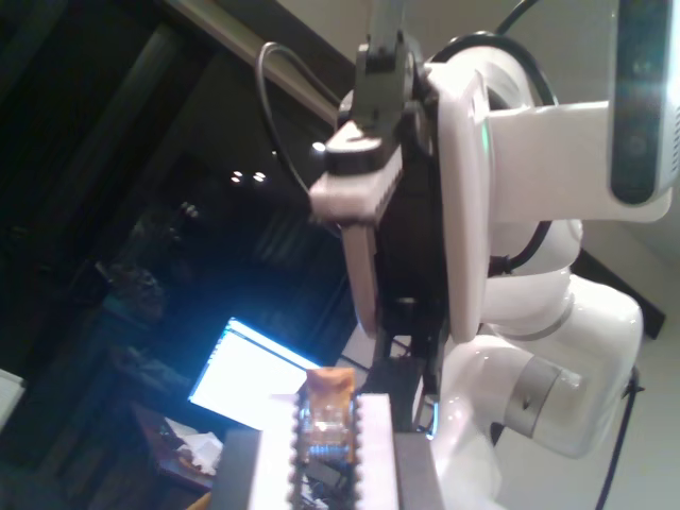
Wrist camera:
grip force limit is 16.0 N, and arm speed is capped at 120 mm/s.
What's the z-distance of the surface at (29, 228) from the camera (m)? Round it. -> 2.8 meters
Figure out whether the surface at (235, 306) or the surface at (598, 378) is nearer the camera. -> the surface at (598, 378)
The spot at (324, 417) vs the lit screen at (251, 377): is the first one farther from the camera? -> nope
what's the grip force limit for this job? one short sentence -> the grip force limit is 16.0 N.
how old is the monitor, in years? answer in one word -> unknown
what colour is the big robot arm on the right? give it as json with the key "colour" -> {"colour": "white"}
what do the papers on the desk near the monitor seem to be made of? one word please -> paper
